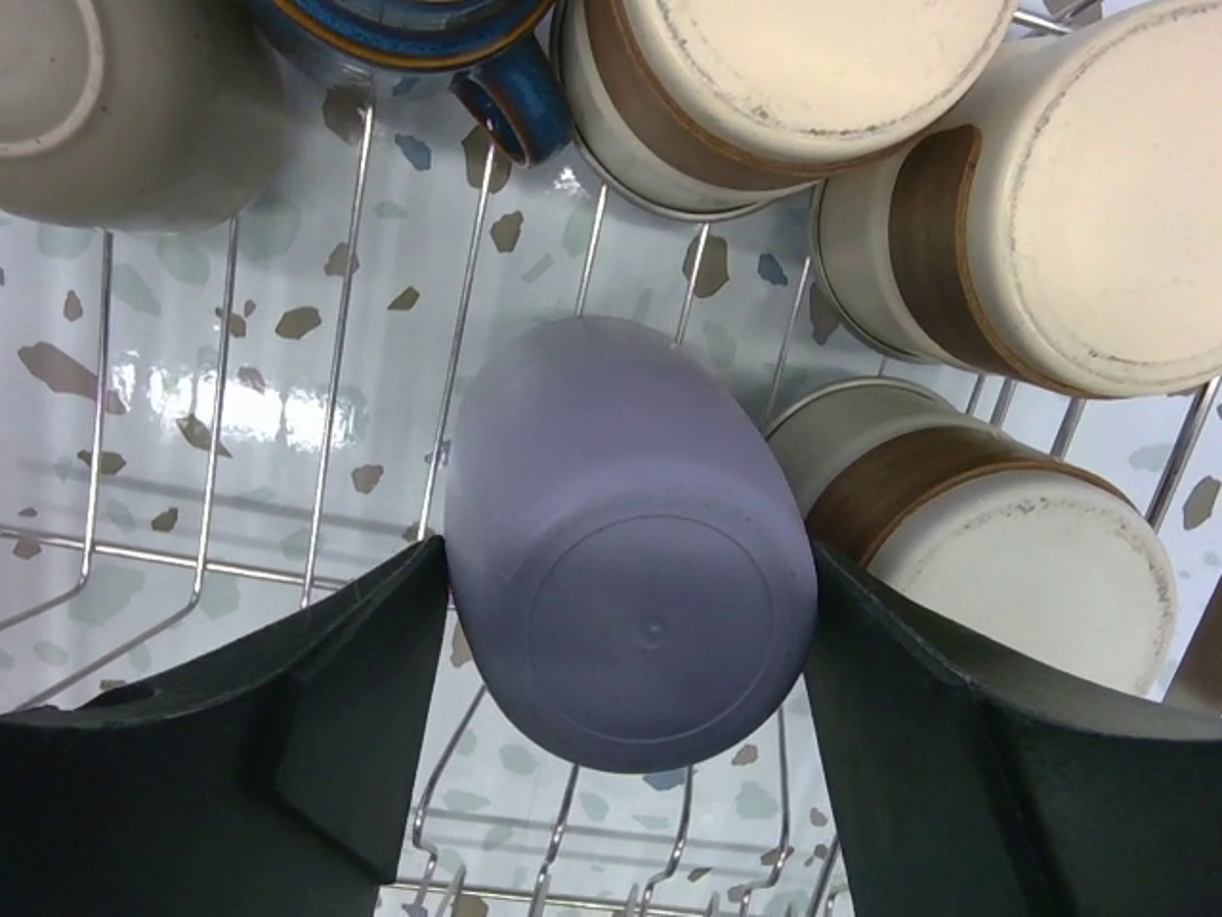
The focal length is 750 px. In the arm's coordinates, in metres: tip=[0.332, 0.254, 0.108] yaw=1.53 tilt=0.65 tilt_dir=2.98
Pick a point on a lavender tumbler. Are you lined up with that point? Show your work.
Lavender tumbler: at (631, 549)
Spot straight below the gripper: (619, 560)
Error right in the picture ≈ -0.002 m
Error up in the picture ≈ 0.015 m
Picture right, in the arm's axes = (cos(yaw), sin(yaw)) = (cos(1.53), sin(1.53)) = (0.041, 0.999)
Picture up, in the arm's axes = (-sin(yaw), cos(yaw)) = (-0.999, 0.041)
Move = error right × picture right + error up × picture up = -0.002 × (0.041, 0.999) + 0.015 × (-0.999, 0.041) = (-0.015, -0.001) m
New position = tip + move = (0.332, 0.254) + (-0.015, -0.001) = (0.317, 0.253) m
Length of the move = √((-0.015)² + (-0.001)²) = 0.015 m
Lined up (within 0.02 m)? 0.015 < 0.02, so yes
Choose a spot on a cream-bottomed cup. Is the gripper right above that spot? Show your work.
Cream-bottomed cup: at (1007, 539)
Spot straight below the gripper: (619, 560)
Error right in the picture ≈ 0.070 m
Error up in the picture ≈ 0.008 m
Picture right, in the arm's axes = (cos(yaw), sin(yaw)) = (cos(1.53), sin(1.53)) = (0.041, 0.999)
Picture up, in the arm's axes = (-sin(yaw), cos(yaw)) = (-0.999, 0.041)
Move = error right × picture right + error up × picture up = 0.070 × (0.041, 0.999) + 0.008 × (-0.999, 0.041) = (-0.005, 0.070) m
New position = tip + move = (0.332, 0.254) + (-0.005, 0.070) = (0.327, 0.324) m
Length of the move = √((-0.005)² + 0.070²) = 0.070 m
Lined up (within 0.02 m)? 0.070 ≥ 0.02, so no
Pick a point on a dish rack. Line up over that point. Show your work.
Dish rack: at (252, 381)
Spot straight below the gripper: (619, 560)
Error right in the picture ≈ -0.104 m
Error up in the picture ≈ 0.027 m
Picture right, in the arm's axes = (cos(yaw), sin(yaw)) = (cos(1.53), sin(1.53)) = (0.041, 0.999)
Picture up, in the arm's axes = (-sin(yaw), cos(yaw)) = (-0.999, 0.041)
Move = error right × picture right + error up × picture up = -0.104 × (0.041, 0.999) + 0.027 × (-0.999, 0.041) = (-0.031, -0.103) m
New position = tip + move = (0.332, 0.254) + (-0.031, -0.103) = (0.301, 0.151) m
Length of the move = √((-0.031)² + (-0.103)²) = 0.108 m
Lined up already (within 0.02 m)? 0.108 ≥ 0.02, so no
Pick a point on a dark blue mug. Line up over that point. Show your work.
Dark blue mug: at (472, 42)
Spot straight below the gripper: (619, 560)
Error right in the picture ≈ -0.025 m
Error up in the picture ≈ 0.094 m
Picture right, in the arm's axes = (cos(yaw), sin(yaw)) = (cos(1.53), sin(1.53)) = (0.041, 0.999)
Picture up, in the arm's axes = (-sin(yaw), cos(yaw)) = (-0.999, 0.041)
Move = error right × picture right + error up × picture up = -0.025 × (0.041, 0.999) + 0.094 × (-0.999, 0.041) = (-0.095, -0.021) m
New position = tip + move = (0.332, 0.254) + (-0.095, -0.021) = (0.237, 0.233) m
Length of the move = √((-0.095)² + (-0.021)²) = 0.097 m
Lined up already (within 0.02 m)? 0.097 ≥ 0.02, so no
